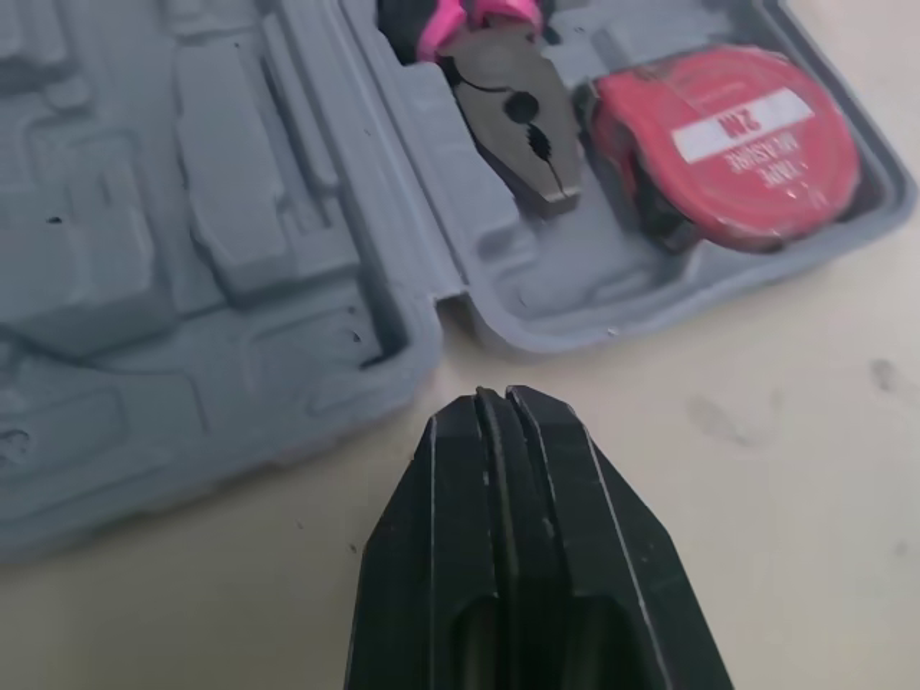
**Question:** Which side should I shove the tape measure from, right or left, so it slides out of the frame across the more distant side edge?
**Answer:** Right.

**Question:** Suppose a robot drags the tape measure a little to the right. Relative to the image, is that away from the centre or toward the centre?
**Answer:** Away from the centre.

**Question:** Using clock directions with 12 straight ahead, is the grey plastic tool case at pixel (247, 200) nearer 3 o'clock or 9 o'clock for someone behind the camera facing the same way?
**Answer:** 9 o'clock.

